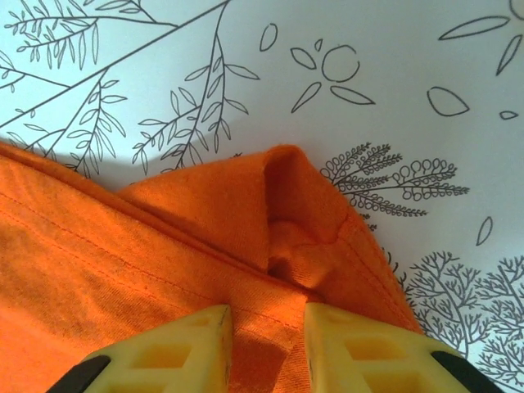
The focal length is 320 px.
Q: sideways + vertical offset from gripper axis to the orange cloth near (251,232)
A: 0.5 cm to the left, then 2.7 cm up
